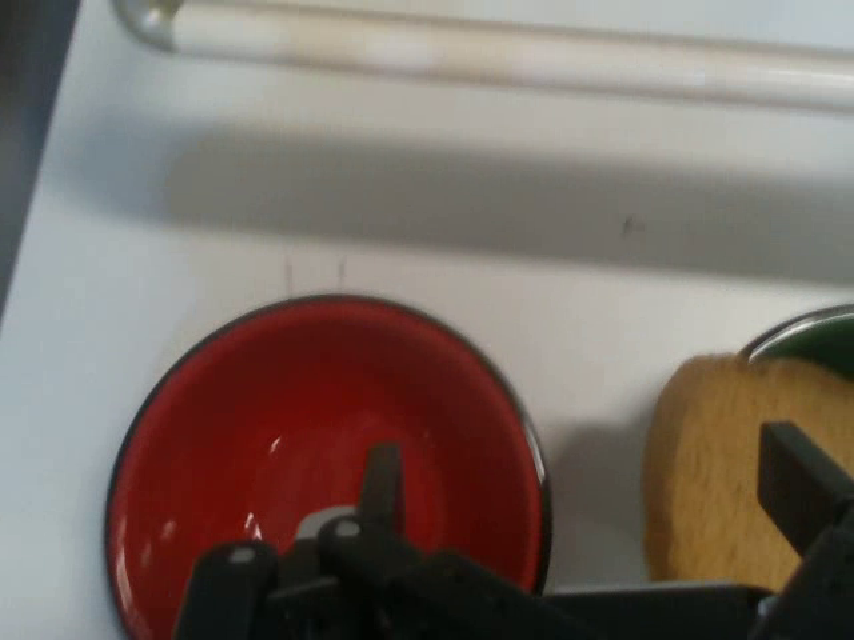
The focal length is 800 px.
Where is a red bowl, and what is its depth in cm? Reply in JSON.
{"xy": [320, 454], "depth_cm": 33.9}
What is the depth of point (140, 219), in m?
0.366
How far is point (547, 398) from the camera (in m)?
0.349
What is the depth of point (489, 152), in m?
0.373
